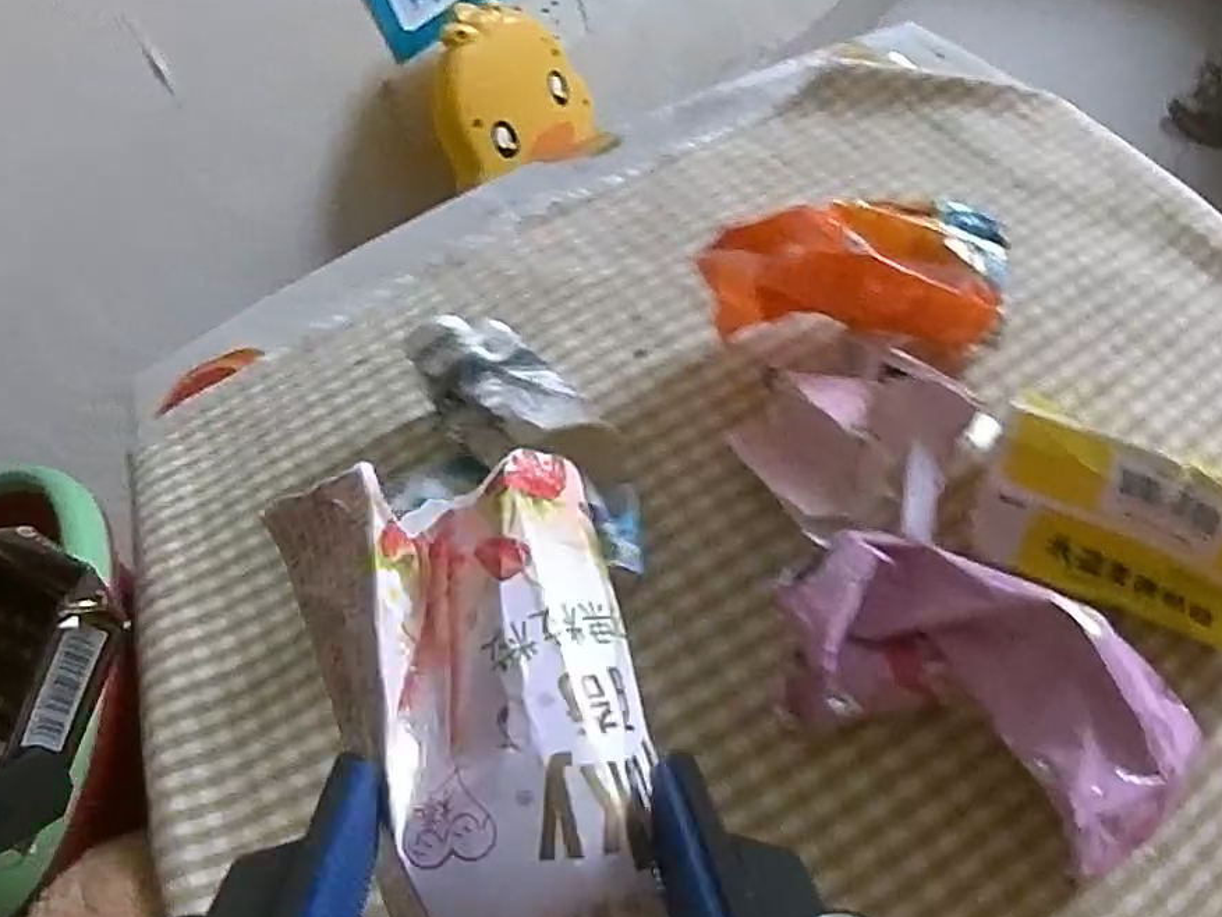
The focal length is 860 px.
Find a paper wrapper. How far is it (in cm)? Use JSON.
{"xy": [470, 644], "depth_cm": 12.5}
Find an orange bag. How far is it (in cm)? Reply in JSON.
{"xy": [911, 273], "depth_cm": 25.4}
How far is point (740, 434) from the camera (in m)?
0.29
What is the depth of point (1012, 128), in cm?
34.9
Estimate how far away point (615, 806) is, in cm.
11.2
